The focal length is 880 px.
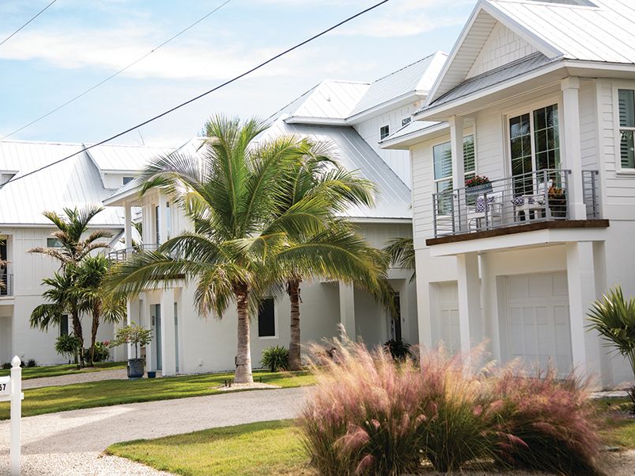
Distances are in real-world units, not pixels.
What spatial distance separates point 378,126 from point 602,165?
16.2 m

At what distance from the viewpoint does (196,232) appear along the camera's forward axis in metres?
21.0

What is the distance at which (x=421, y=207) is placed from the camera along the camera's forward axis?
2368cm

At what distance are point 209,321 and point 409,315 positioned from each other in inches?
254

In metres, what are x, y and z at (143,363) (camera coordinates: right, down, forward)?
(-5.18, 3.74, 25.97)

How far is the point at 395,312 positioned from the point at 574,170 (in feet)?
30.9

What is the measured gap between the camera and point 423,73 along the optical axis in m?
31.2

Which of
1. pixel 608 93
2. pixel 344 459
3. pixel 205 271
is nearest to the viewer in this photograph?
pixel 344 459

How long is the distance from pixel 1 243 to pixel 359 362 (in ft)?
107

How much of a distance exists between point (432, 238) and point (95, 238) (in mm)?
16786

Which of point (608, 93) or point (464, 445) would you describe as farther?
point (608, 93)

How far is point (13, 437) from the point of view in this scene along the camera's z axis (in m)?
9.90

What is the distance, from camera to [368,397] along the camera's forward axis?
8711mm

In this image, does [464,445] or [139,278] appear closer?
[464,445]

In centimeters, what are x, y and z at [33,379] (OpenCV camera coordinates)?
(-916, 457, 2814)

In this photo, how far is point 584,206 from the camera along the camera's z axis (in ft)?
53.5

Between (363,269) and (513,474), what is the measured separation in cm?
1168

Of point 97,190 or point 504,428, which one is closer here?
point 504,428

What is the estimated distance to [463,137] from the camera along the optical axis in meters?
20.9

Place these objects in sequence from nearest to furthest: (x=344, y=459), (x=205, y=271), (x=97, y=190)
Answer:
(x=344, y=459) → (x=205, y=271) → (x=97, y=190)

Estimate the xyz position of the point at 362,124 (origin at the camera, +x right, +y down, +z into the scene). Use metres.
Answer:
(1.70, -4.28, 33.18)

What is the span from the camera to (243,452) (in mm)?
10886

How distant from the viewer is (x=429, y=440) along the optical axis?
29.2 feet
